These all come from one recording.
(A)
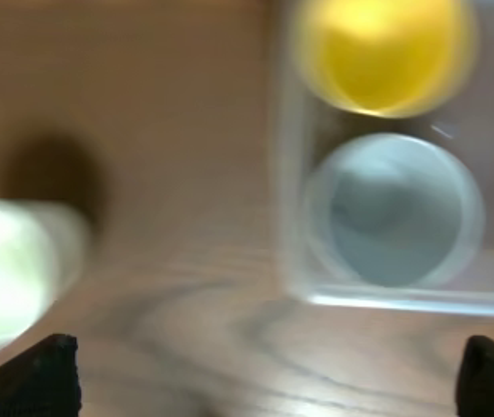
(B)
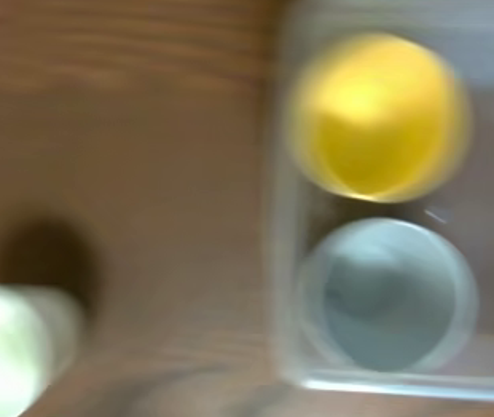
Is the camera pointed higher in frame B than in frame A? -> yes
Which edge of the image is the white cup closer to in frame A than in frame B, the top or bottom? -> top
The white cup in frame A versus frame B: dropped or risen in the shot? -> risen
